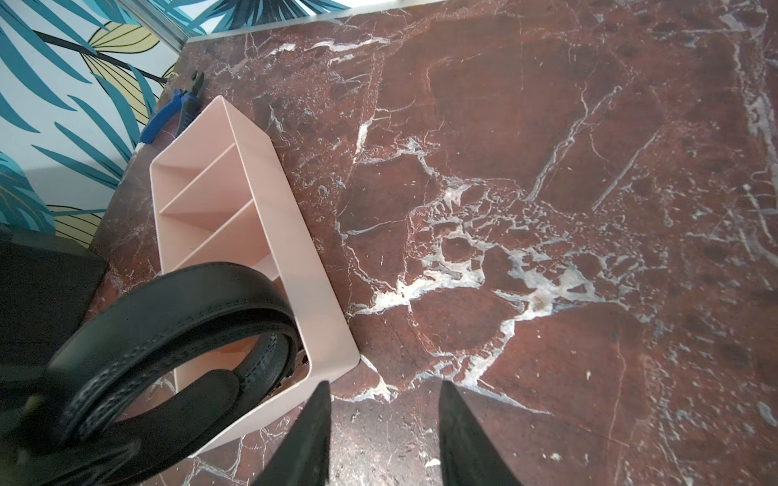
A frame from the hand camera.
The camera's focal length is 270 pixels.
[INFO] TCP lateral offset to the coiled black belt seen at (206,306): 8.5 cm to the left.
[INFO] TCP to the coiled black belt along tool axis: 4.0 cm.
